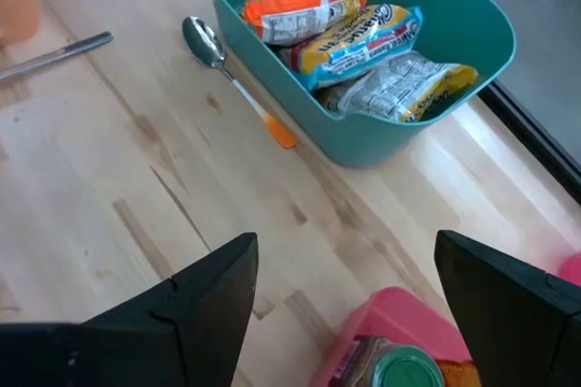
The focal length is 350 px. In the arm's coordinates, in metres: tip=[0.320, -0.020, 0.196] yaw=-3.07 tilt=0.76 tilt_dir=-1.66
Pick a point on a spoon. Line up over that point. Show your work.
Spoon: at (209, 45)
Where the gripper would land: (299, 305)
Error right in the image ≈ -0.100 m
Error up in the image ≈ 0.246 m
Image right, in the arm's axes = (cos(yaw), sin(yaw)) = (cos(-3.07), sin(-3.07)) = (-0.997, -0.072)
Image up, in the arm's axes = (-sin(yaw), cos(yaw)) = (0.072, -0.997)
Move = error right × image right + error up × image up = -0.100 × (-0.997, -0.072) + 0.246 × (0.072, -0.997) = (0.117, -0.238) m
Target = tip + move = (0.320, -0.020) + (0.117, -0.238) = (0.437, -0.258) m
Distance to move = √(0.117² + (-0.238)²) = 0.265 m
Lined up already (within 0.02 m)? 0.265 ≥ 0.02, so no
